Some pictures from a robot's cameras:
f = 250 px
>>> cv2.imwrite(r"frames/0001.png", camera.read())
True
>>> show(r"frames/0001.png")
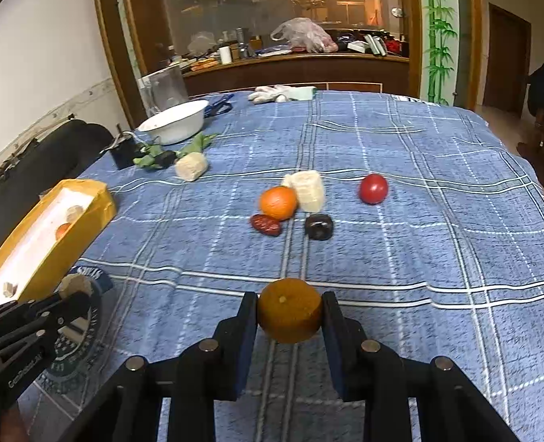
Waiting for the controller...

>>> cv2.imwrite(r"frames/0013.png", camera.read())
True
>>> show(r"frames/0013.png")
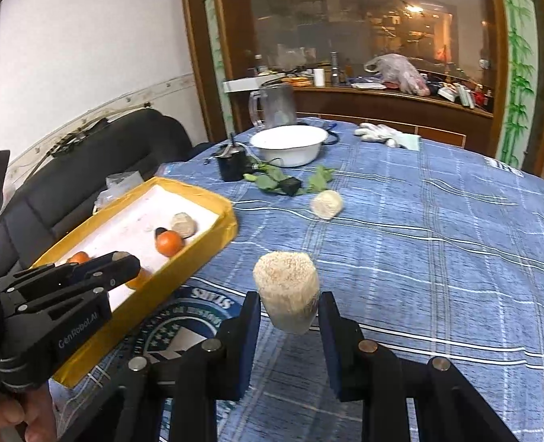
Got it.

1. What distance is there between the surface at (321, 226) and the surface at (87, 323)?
About 259 millimeters, straight-line.
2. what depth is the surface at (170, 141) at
Estimated at 1117 millimeters.
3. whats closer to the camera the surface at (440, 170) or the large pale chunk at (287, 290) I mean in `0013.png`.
The large pale chunk at (287, 290), I think.
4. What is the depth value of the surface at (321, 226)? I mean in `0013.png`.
The surface at (321, 226) sits about 296 millimeters away.
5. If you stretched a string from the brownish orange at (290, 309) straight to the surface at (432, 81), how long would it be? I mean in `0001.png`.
About 1051 millimeters, straight-line.
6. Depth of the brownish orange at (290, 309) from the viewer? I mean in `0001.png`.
Somewhere near 100 millimeters.
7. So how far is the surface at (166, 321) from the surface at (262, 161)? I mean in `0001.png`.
Looks like 217 millimeters.
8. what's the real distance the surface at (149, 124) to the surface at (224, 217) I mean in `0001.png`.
It's about 340 millimeters.
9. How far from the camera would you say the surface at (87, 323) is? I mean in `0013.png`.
The camera is 97 millimeters from the surface at (87, 323).
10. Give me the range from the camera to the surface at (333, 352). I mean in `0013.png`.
Maybe 72 millimeters.
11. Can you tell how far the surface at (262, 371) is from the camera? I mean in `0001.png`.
About 128 millimeters.
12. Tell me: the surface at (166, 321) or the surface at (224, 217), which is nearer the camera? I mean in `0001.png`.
The surface at (166, 321) is closer.
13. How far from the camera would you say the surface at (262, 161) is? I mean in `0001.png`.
305 millimeters or so.
